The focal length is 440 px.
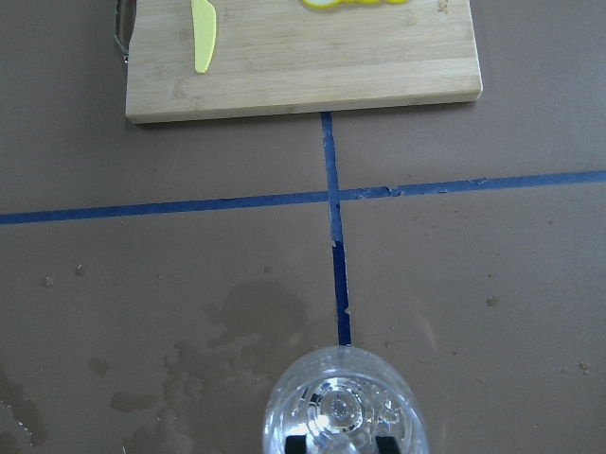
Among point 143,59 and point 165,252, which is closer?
point 165,252

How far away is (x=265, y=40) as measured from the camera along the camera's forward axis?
0.42 metres

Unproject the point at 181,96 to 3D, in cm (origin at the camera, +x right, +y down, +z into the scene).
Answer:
(-11.5, -12.0, 40.8)

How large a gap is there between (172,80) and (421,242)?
0.900 ft

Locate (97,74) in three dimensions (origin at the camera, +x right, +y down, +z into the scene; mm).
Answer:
(-208, -152, 439)

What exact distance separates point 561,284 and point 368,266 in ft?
0.53

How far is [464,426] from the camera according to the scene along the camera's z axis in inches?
13.67

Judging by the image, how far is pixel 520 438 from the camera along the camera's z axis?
34.3cm

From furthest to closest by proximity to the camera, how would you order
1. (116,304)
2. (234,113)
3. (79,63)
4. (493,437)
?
(79,63) > (234,113) > (116,304) > (493,437)

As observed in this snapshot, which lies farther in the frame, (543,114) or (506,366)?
(543,114)

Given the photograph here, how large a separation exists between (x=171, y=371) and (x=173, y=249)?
105 millimetres

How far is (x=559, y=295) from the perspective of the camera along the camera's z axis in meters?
0.37

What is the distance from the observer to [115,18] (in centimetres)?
45.1

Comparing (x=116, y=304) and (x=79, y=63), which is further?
(x=79, y=63)

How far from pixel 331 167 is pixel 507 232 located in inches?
6.43

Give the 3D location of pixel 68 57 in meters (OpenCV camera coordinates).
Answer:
(-0.240, -0.172, 0.445)

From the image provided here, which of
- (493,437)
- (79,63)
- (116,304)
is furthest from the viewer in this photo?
(79,63)

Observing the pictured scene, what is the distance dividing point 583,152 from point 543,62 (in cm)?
9.5

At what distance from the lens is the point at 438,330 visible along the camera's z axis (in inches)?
14.37

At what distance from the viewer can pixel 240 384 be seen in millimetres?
364

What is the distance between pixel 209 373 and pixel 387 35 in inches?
13.57

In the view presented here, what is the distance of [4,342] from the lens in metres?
0.38

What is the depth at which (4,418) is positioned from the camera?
36.8 cm
